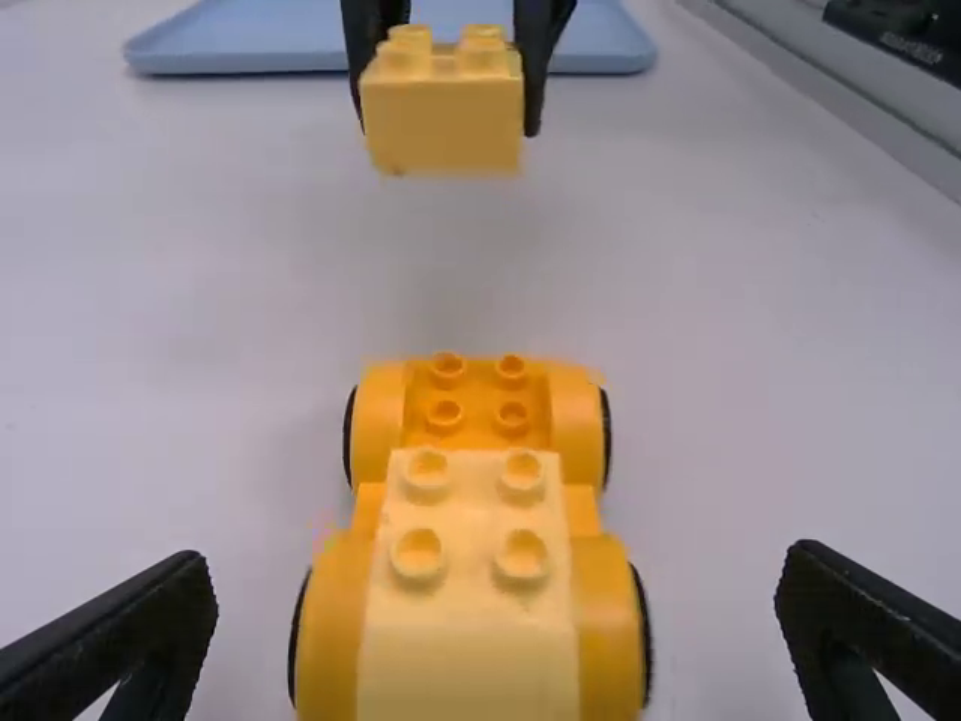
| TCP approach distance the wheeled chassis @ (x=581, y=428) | 4 cm |
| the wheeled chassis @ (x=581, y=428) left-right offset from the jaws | 2 cm right |
